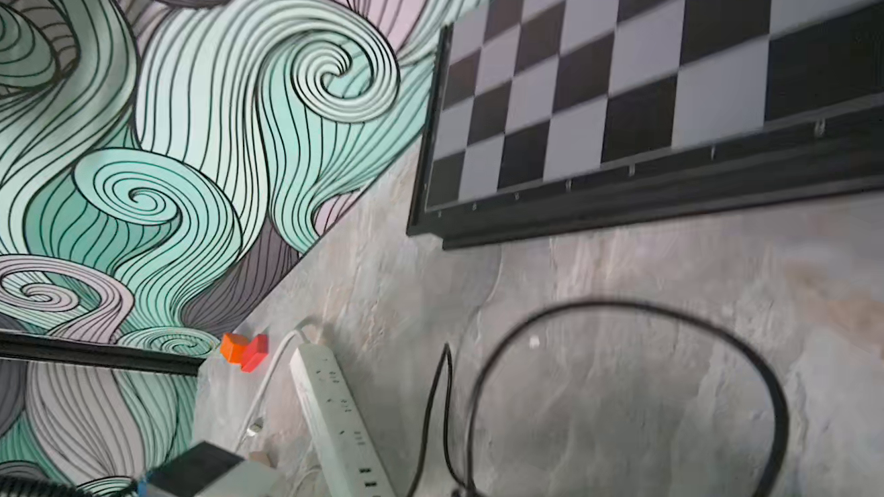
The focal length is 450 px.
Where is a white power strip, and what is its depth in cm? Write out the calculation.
Location: (358, 482)
Endpoints: (317, 454), (368, 437)
Apparent span = sqrt((368 - 317)**2 + (454 - 437)**2) = 54 px
Physical span ~ 4.6 cm
Distance from the camera = focal length * physical span / apparent span = 450 * 4.6 / 54 = 38.3 cm
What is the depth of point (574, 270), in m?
0.306
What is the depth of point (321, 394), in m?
0.443
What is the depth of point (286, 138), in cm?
50.5
